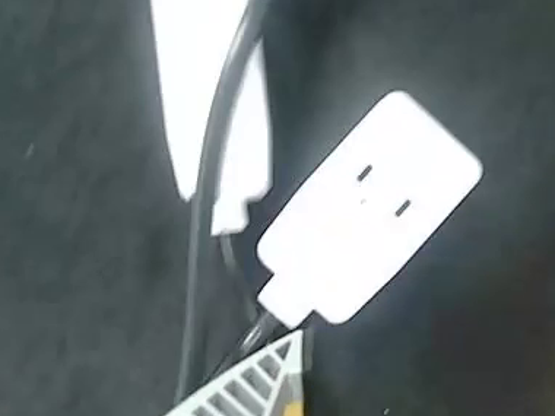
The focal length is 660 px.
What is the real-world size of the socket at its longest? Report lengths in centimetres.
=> 5.9 centimetres
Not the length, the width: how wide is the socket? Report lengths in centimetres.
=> 2.9 centimetres
